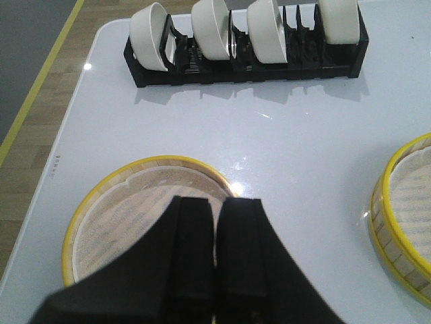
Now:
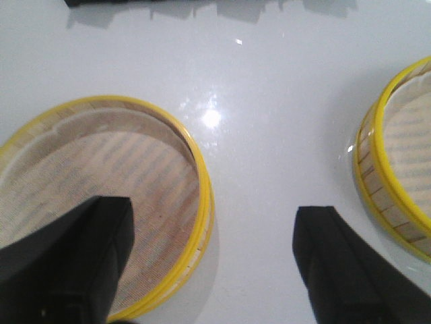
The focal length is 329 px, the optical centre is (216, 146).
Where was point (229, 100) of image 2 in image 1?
[264, 164]
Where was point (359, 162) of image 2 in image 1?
[373, 219]
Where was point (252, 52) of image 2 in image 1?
[282, 126]
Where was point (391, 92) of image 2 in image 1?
[396, 162]
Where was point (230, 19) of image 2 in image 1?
[264, 100]
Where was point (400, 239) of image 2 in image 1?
[409, 285]
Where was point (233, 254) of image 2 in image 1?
hidden
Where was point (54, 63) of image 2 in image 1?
[124, 130]
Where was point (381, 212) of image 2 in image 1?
[393, 263]
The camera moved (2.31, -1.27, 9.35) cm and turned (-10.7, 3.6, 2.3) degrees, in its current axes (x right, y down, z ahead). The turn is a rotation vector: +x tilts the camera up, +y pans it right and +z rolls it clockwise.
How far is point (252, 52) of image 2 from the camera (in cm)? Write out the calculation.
Match in image 1: (282, 126)
Lens distortion: small
Without the rotation = (282, 126) rotated by (10.7, -3.6, -2.3) degrees = (260, 61)
Parallax in y = 61 - 52 = 9 px, too small to triangulate
Depth by eye: about 43.3 cm
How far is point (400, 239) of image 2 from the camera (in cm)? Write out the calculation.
Match in image 1: (409, 285)
Lens distortion: small
Without the rotation = (409, 285) rotated by (10.7, -3.6, -2.3) degrees = (376, 207)
Parallax in y = 207 - 239 = -32 px
Pixels from centre = 207 - 146 = 61 px
Depth = (focal length * move down - pixels from centre * move ahead) / parallax = (329 * (-1.27) - 61 * 9.35) / (-32) = (-417.83 - 570.35) / (-32) = -988.18 / (-32) = 30.9 cm
